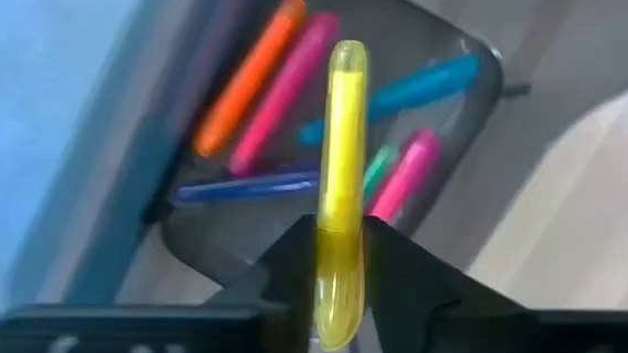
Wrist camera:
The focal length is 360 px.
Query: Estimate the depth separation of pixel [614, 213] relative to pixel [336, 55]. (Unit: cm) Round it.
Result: 8
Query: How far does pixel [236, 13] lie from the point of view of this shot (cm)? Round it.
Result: 16
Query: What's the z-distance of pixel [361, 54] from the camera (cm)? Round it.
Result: 10
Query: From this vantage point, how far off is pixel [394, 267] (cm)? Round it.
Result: 8
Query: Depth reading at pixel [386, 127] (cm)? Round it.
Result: 17
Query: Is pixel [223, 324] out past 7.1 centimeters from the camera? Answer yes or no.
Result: No.
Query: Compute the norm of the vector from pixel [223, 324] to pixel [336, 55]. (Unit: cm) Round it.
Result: 8
